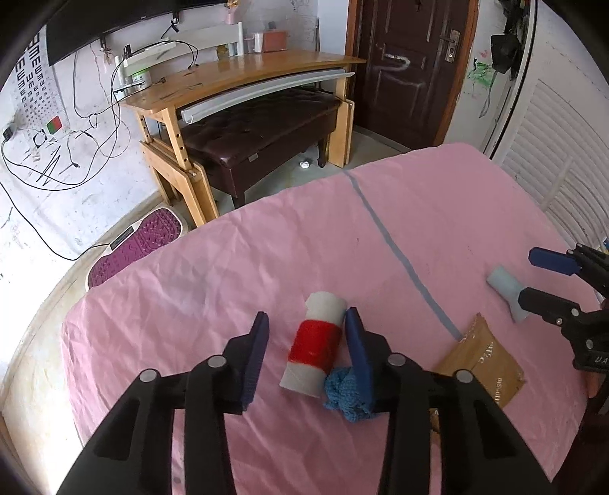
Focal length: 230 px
greater camera distance (the wooden desk seen at column 243, row 82, the brown foil wrapper seen at column 483, row 364): the wooden desk
the dark bench seen at column 266, row 125 / the wooden desk seen at column 243, row 82 distance: 25.2 cm
estimated depth of the point at column 238, row 98: 63.5 cm
farther from camera (the point at column 194, row 249 vs the blue yarn wad seen at column 345, row 396): the point at column 194, row 249
viewer distance to the purple mat seen at column 133, row 247: 93.5 cm
the point at column 487, row 373/the dark bench seen at column 266, row 125 farther from lens: the dark bench seen at column 266, row 125
